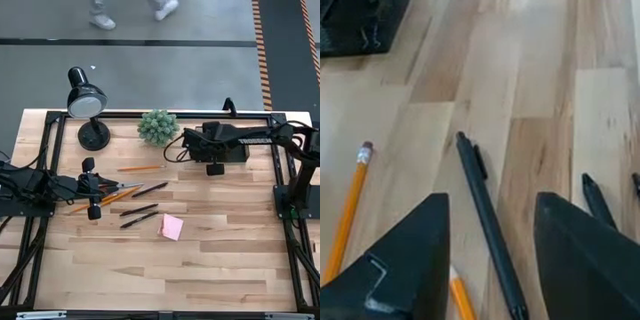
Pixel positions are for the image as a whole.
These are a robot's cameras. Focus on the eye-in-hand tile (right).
The black pen at <498, 249>: more than 12 cm from the lens or not? Reply YES or NO.
Answer: YES
I'm wondering how far point <572, 190> is from the black pen at <498, 249>. Answer in cm.
Answer: 6.0
point <572, 190> vs point <616, 272>, which is further away
Answer: point <572, 190>
With point <553, 237> as zero, what's the depth of point <486, 178>, in cm?
Answer: 22.5
What's the distance to point <604, 166> from the camera position, in cm?
Answer: 30.5
